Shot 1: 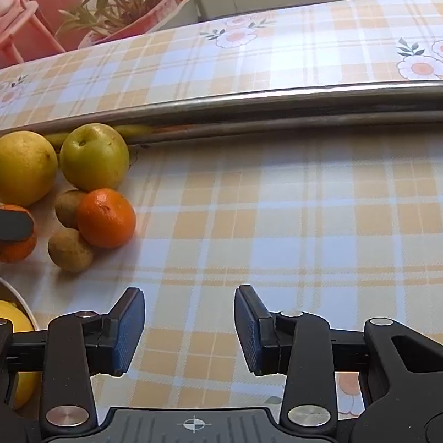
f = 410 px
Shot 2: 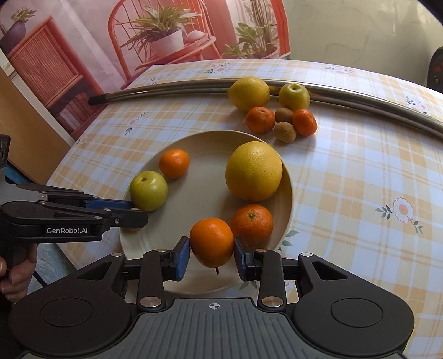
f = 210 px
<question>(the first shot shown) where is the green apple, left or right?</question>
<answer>left</answer>
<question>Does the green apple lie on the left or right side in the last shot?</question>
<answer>left</answer>
